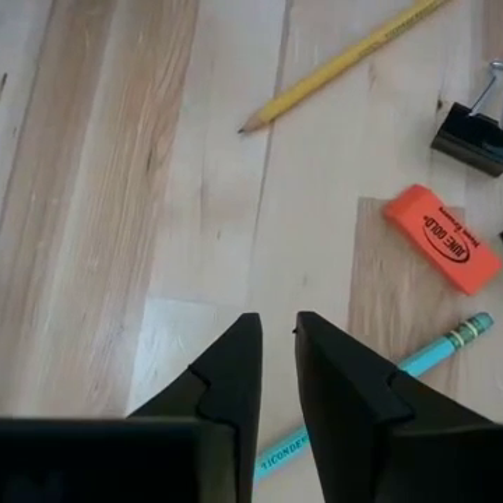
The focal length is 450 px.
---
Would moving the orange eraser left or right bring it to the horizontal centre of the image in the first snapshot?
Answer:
Left.
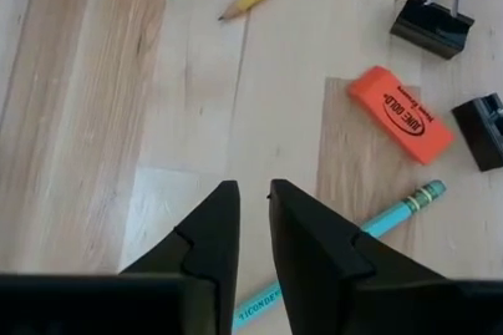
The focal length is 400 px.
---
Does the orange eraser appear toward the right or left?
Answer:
Right.
